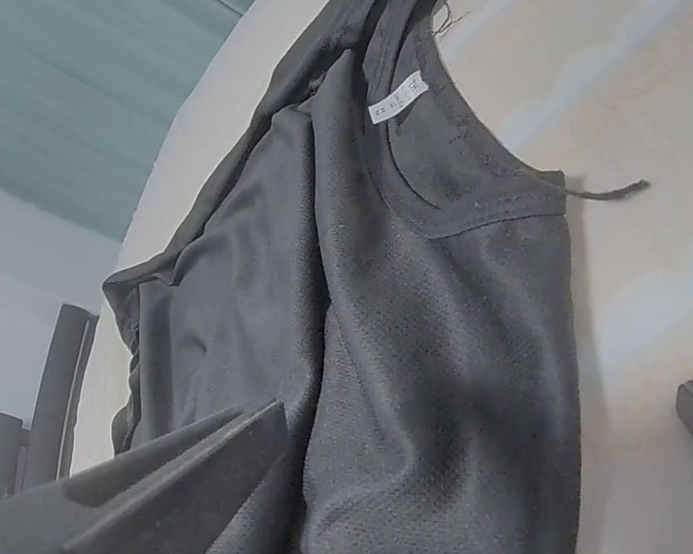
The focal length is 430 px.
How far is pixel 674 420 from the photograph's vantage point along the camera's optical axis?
73mm

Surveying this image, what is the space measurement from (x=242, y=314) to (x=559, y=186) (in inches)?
7.79

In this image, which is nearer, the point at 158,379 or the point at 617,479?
the point at 617,479

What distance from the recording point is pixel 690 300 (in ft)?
0.25

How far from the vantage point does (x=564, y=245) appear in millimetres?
102

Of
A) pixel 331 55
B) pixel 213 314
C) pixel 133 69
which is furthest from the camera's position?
pixel 133 69

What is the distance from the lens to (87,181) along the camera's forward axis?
2198mm

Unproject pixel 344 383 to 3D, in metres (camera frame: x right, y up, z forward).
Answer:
(-0.001, -0.039, 0.160)

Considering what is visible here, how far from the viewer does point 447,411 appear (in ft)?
0.38

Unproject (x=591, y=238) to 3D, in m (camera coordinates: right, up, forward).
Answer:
(0.064, 0.008, 0.100)

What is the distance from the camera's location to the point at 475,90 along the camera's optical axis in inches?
6.15

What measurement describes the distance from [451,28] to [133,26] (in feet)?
5.96

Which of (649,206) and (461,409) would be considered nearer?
(649,206)

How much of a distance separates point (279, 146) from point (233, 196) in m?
0.08

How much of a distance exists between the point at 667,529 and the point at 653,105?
0.11 metres

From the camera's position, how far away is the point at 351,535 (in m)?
0.13

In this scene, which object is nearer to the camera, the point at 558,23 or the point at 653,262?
the point at 653,262

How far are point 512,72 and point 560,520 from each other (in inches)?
5.77

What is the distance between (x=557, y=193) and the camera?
10.5 cm

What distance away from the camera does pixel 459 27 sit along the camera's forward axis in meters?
0.18

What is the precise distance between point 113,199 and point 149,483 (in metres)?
2.62

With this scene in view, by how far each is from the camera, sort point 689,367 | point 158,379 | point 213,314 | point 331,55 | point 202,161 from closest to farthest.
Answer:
point 689,367
point 331,55
point 213,314
point 158,379
point 202,161

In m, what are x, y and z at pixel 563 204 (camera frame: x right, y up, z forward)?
(0.058, 0.018, 0.105)
